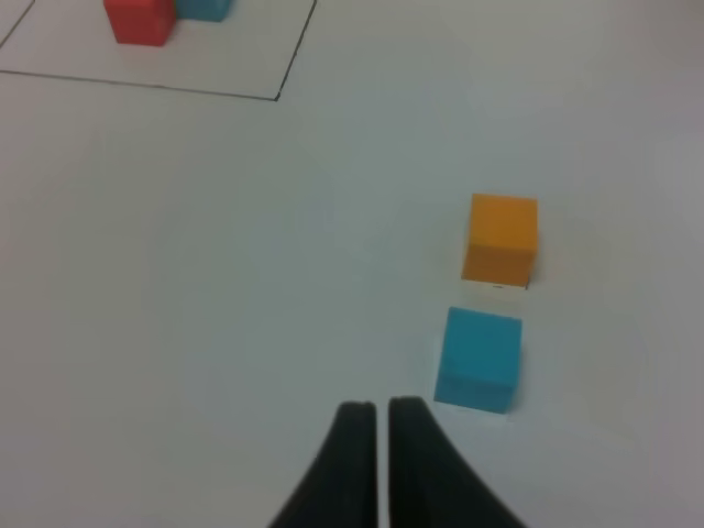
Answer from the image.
Question: Tool tip moves 600 mm along its heading. Still short of the orange cube seen at <502, 244> afterwards?
Answer: no

Question: Which way is the cyan-blue block seen at <480, 363> from the fingertips, left or right, and how far?
Answer: right by 65 mm

Question: how much further forward from the gripper tips to the cyan-blue block seen at <480, 363>
Answer: 205 mm

Question: Say whether the arm needs to shift left or right to align with the orange cube seen at <502, 244>.
Answer: right

